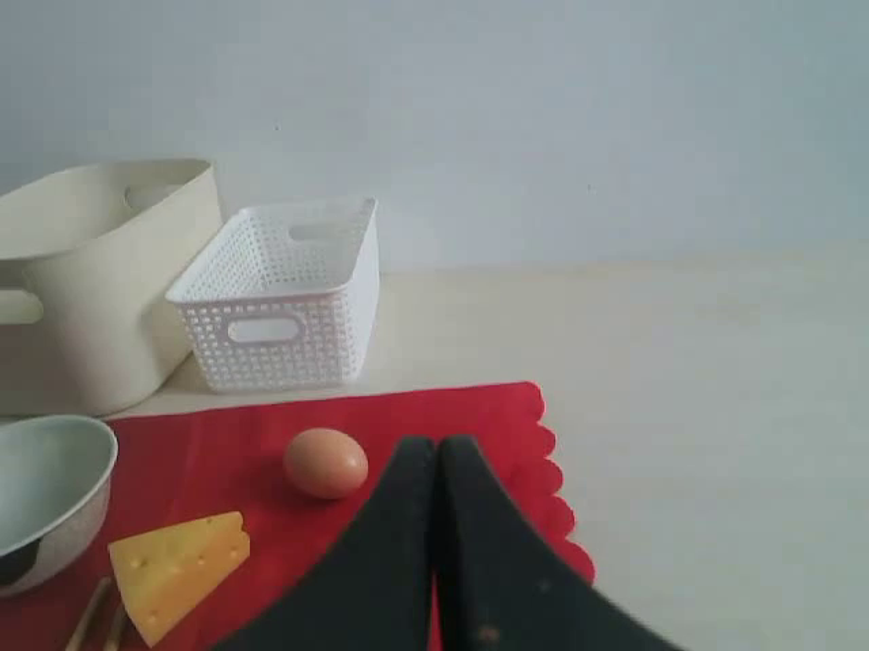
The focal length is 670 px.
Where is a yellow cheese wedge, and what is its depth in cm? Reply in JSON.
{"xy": [167, 568], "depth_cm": 35.1}
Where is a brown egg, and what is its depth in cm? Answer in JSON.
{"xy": [323, 461], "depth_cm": 40.9}
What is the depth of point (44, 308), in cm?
48.5
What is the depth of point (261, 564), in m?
0.383
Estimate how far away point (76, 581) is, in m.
0.386
